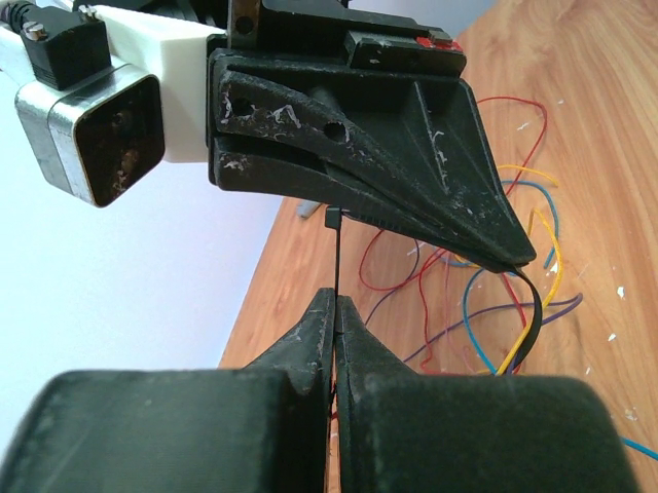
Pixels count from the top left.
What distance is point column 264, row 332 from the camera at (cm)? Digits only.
56.1
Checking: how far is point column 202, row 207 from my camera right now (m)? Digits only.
0.749
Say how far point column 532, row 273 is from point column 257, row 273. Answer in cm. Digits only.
53.6
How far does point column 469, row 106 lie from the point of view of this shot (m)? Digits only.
0.159
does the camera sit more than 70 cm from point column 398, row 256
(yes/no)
no
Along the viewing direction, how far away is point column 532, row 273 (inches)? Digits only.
10.2
